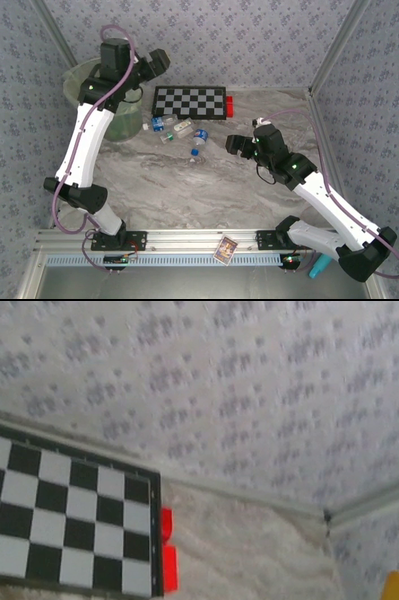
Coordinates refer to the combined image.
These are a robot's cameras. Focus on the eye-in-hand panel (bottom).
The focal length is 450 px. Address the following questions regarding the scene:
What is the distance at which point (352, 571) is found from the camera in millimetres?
933

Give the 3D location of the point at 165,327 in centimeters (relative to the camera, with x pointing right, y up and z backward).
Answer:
(-3.8, 13.7, -48.6)

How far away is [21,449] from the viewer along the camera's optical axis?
52.5 cm

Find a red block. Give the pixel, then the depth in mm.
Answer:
(167, 550), 608 mm

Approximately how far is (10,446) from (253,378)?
0.32m

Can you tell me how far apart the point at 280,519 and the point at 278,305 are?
1.517 ft

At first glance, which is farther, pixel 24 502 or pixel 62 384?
pixel 62 384

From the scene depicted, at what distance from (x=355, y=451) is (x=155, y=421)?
1.163 feet

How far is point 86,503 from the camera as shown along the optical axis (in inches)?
21.61

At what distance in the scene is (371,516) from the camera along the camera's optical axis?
928mm

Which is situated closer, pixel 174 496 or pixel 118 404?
pixel 118 404

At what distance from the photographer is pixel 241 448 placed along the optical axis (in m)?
0.73

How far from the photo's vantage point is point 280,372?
575 mm

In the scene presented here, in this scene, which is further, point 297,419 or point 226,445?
point 226,445

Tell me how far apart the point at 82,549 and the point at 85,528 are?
1.07 inches

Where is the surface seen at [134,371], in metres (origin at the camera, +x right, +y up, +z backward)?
(-0.080, 0.098, -0.543)

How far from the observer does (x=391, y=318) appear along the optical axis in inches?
20.33

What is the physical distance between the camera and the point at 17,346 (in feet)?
1.58

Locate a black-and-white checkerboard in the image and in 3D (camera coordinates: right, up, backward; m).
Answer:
[9,511], at (-0.213, -0.069, -0.480)
